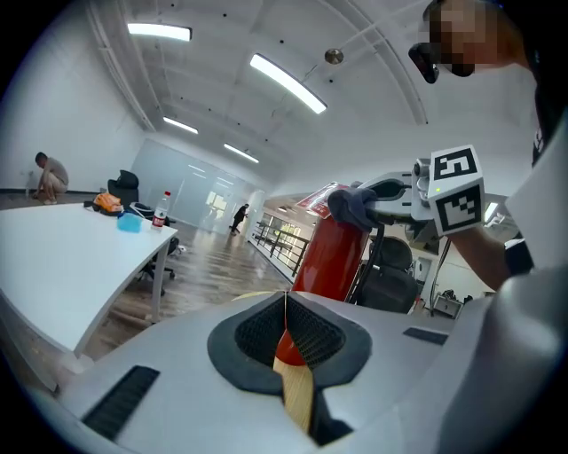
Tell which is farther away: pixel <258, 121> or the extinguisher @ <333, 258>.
pixel <258, 121>
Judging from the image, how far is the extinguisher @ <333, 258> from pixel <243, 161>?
5.58 meters
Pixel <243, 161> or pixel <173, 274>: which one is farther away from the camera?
pixel <243, 161>
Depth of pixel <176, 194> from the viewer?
3.87 meters
